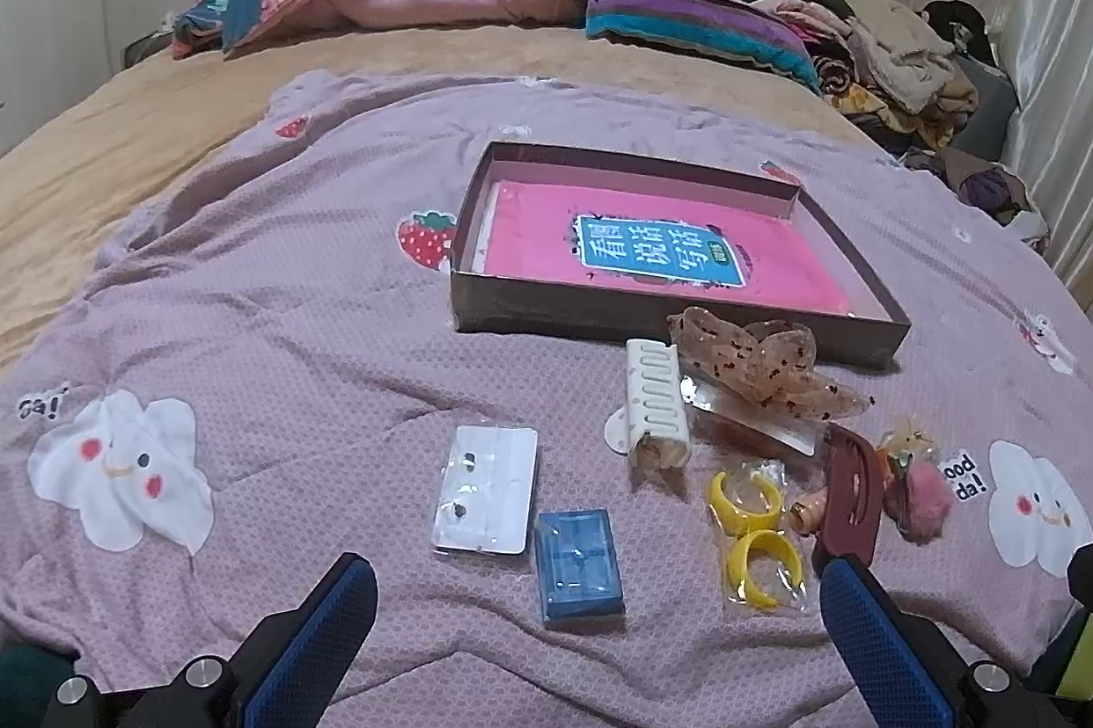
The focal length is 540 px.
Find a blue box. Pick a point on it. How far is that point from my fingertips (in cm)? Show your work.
Where the fingertips would meet: at (593, 554), depth: about 13.1 cm
Blue box: at (581, 567), depth: about 20.0 cm
Forward = object depth - fingertip depth = 20.0 - 13.1 = 6.9 cm
Right of the fingertips: about -0.5 cm
Down from the fingertips: about 2.4 cm
Distance = sqrt(forward^2 + right^2 + down^2) = sqrt(6.9^2 + (-0.5)^2 + 2.4^2) = 7.3 cm
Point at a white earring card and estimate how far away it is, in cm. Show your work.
Position in the image: (484, 490)
Opposite edges: (442, 484), (532, 494)
Span in pixels = sqrt((532 - 442)^2 + (494 - 484)^2) = 91 px
Actual span: about 4.1 cm
Distance = focal length * actual span / span in pixels = 540 * 4.1 / 91 = 24.3 cm
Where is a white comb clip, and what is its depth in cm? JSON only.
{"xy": [658, 401], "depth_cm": 25.1}
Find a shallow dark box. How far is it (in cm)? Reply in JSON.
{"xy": [666, 308], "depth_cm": 29.9}
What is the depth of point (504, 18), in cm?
109.1
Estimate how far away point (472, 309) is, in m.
0.294
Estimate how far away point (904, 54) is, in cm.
131.2
